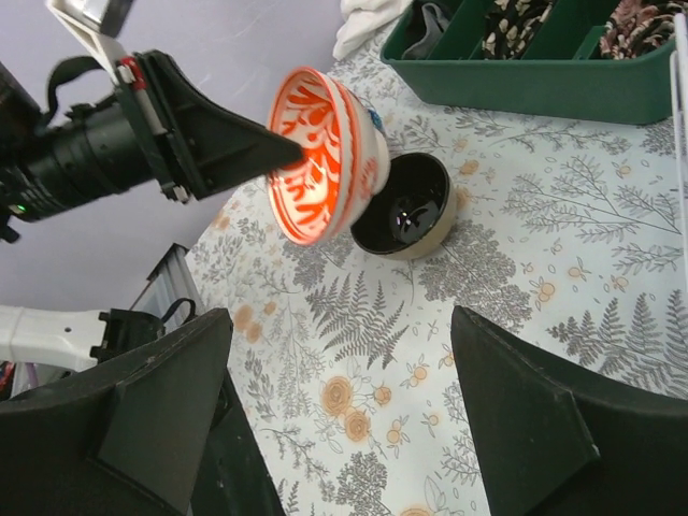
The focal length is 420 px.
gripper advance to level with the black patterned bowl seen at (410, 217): 24 cm.
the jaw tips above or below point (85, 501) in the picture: Above.
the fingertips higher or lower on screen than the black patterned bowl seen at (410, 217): Lower.
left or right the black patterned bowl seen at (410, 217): Right.
